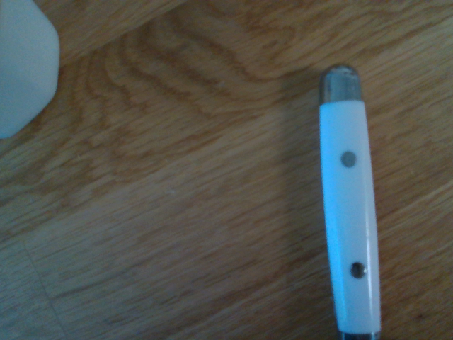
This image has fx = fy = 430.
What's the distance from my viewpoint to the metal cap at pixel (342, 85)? 14.3 centimetres
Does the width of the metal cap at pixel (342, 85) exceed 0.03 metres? no
